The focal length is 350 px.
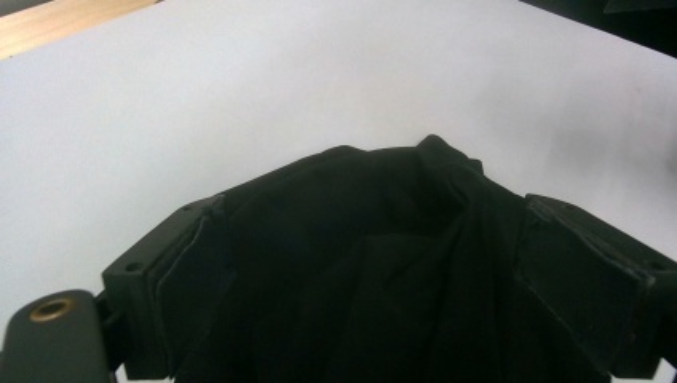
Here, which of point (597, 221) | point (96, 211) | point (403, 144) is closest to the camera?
point (597, 221)

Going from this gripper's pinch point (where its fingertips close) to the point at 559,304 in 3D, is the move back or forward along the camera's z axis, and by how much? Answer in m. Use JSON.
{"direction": "back", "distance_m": 0.037}

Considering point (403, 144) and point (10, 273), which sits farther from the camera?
point (403, 144)

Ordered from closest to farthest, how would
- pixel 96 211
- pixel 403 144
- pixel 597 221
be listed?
pixel 597 221, pixel 96 211, pixel 403 144

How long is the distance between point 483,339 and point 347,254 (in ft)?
0.247

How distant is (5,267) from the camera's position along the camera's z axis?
16.6cm

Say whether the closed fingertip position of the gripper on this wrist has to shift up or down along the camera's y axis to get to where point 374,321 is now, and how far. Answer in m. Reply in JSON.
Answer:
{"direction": "down", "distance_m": 0.053}

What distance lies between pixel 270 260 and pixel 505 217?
13.4cm

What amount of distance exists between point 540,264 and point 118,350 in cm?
9.1

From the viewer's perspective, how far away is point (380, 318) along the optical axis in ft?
0.535

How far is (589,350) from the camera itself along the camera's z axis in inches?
2.73

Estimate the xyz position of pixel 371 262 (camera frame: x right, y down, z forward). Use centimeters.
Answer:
(1.7, 3.7, 17.9)

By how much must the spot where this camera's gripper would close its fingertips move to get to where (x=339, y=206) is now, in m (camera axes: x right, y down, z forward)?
(-0.009, 0.001, 0.084)

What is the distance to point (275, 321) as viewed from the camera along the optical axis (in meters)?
0.161

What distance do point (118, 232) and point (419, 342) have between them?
0.533ft

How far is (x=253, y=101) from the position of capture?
0.821ft

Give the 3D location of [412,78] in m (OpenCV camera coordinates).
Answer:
(0.061, -0.093, 0.285)

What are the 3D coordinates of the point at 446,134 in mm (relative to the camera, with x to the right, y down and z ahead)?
(78, -41, 251)

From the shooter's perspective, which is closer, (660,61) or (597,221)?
(597,221)

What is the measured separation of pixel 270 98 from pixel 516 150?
183 millimetres

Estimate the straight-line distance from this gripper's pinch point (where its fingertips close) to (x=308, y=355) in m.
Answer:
0.078

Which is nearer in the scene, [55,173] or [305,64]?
[55,173]

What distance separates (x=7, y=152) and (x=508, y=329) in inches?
11.56

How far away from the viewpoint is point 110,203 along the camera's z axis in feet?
0.629

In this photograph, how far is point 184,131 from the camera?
0.227 m

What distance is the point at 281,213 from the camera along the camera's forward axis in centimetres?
19.0

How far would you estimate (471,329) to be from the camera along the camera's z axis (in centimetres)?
16.2
